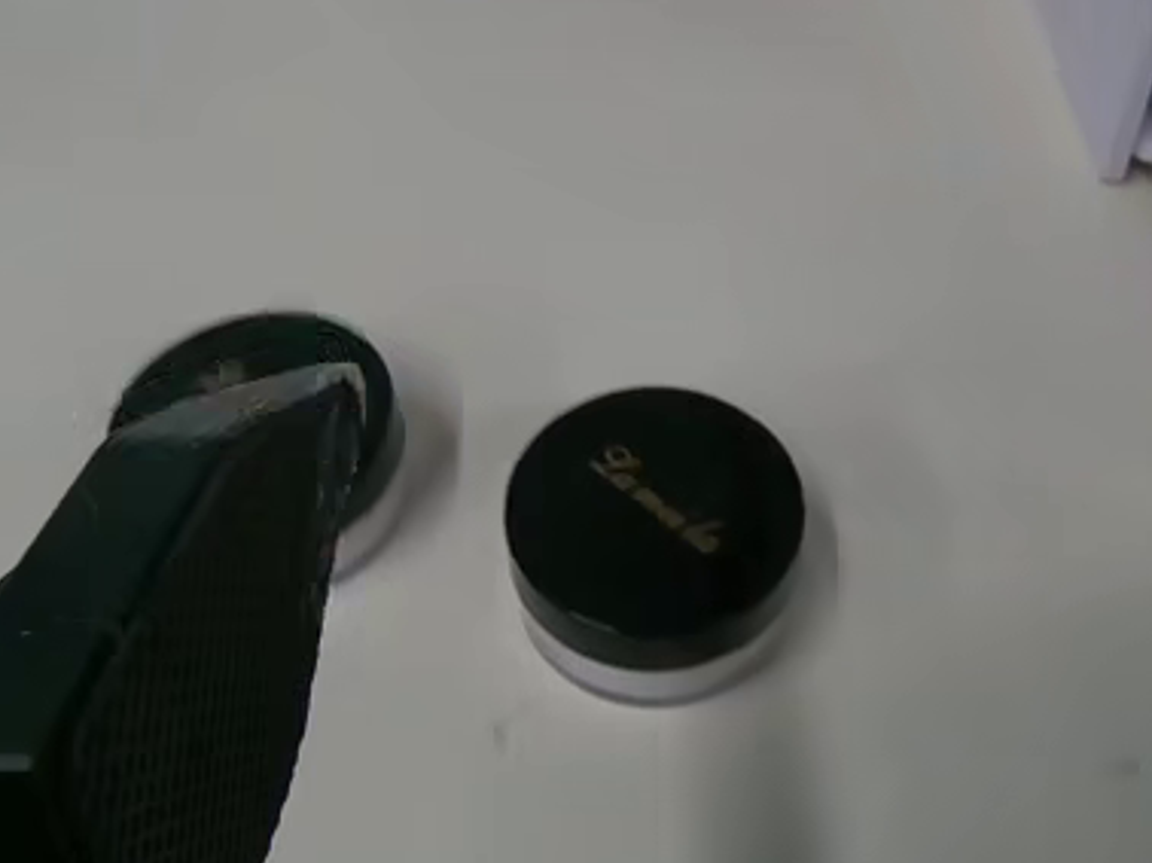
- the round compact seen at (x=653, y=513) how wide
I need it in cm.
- Around 4.9 cm across.
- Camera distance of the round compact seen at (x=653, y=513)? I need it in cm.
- Roughly 20.7 cm.
